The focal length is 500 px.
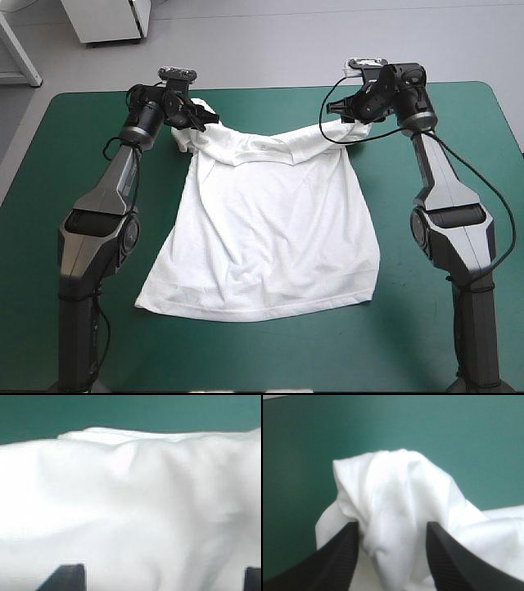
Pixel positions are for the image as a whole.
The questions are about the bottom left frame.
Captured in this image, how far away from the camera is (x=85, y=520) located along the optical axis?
0.195 meters

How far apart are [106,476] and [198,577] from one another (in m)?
0.051

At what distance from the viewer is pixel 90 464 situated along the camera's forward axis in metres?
0.197

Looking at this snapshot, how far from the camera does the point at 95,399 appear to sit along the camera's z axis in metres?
0.225

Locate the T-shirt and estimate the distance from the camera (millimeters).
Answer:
(138, 503), 192 millimeters

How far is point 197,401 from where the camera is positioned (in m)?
0.216

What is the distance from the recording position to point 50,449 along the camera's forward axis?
20.6 cm

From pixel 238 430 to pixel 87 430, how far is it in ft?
0.221

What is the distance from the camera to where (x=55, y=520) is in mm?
197

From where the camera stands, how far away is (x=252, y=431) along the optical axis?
0.209 metres

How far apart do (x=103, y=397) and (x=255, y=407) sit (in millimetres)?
67

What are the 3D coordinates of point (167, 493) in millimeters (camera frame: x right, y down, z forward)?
(14, 0, 190)

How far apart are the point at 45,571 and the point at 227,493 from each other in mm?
73

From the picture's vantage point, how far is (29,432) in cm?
22.9

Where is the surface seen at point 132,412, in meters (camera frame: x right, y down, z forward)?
(0.001, -0.035, 0.221)
